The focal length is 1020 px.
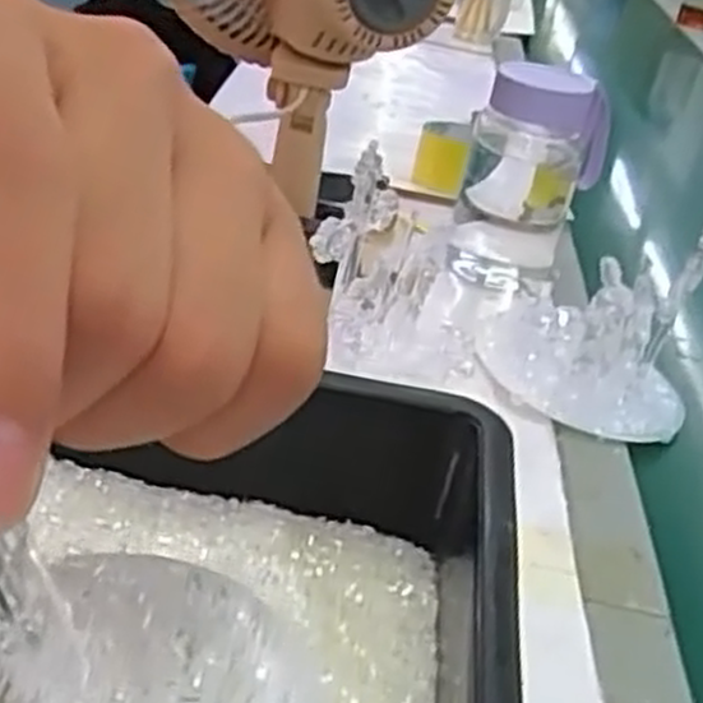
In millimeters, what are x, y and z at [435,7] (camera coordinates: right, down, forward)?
(46, -189, 551)

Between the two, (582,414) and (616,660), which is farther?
(582,414)

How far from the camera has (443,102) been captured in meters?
1.183

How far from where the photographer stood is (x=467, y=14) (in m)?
1.449

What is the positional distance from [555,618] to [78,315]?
0.364 m

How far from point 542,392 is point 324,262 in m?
0.152

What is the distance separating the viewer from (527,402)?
595 mm

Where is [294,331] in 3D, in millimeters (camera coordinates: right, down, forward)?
(-9, -3, 161)

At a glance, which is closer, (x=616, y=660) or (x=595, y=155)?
(x=616, y=660)

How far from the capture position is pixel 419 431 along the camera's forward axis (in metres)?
0.410

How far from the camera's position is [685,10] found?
175.7cm

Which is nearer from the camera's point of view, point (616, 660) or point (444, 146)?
point (616, 660)

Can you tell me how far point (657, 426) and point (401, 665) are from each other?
293 mm

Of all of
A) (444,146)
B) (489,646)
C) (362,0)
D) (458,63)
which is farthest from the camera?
(458,63)

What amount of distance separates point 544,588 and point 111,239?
36.9cm

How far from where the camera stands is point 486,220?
843mm

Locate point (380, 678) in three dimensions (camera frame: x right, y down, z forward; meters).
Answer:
(0.010, 0.113, 0.359)

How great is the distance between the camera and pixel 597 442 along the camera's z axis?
1.917 ft

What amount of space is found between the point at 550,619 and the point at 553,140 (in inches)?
14.53

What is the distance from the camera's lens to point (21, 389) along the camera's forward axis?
116 mm

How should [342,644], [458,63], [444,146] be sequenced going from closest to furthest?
[342,644], [444,146], [458,63]

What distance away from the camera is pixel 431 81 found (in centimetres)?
122.4

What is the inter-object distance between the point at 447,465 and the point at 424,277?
8.54 inches
